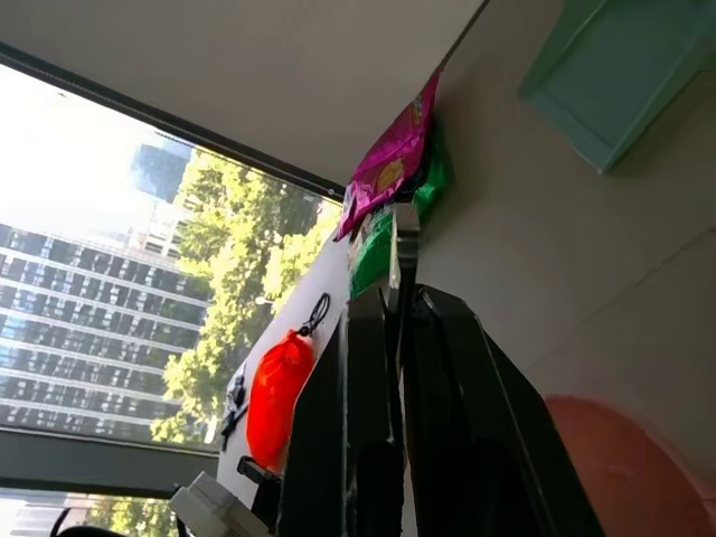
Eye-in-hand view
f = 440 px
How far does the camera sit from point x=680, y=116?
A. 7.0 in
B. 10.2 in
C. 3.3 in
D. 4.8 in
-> B. 10.2 in
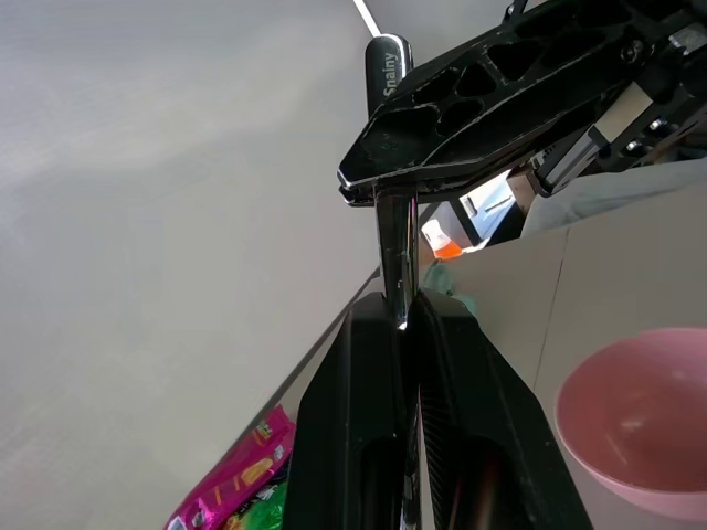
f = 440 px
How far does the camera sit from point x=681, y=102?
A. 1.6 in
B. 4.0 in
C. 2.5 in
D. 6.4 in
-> B. 4.0 in
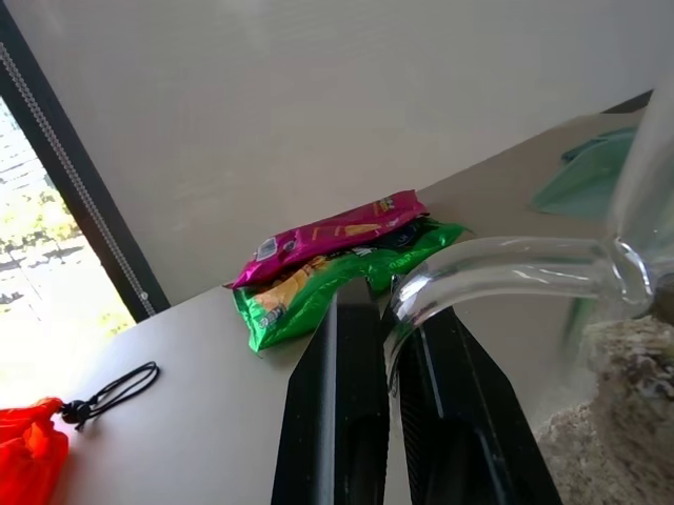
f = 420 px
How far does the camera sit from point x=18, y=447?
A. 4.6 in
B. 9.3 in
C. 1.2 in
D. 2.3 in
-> B. 9.3 in
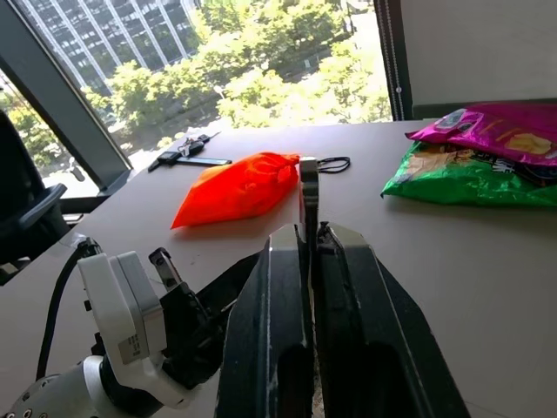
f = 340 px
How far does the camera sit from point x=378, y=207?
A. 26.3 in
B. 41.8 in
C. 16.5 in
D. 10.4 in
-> C. 16.5 in
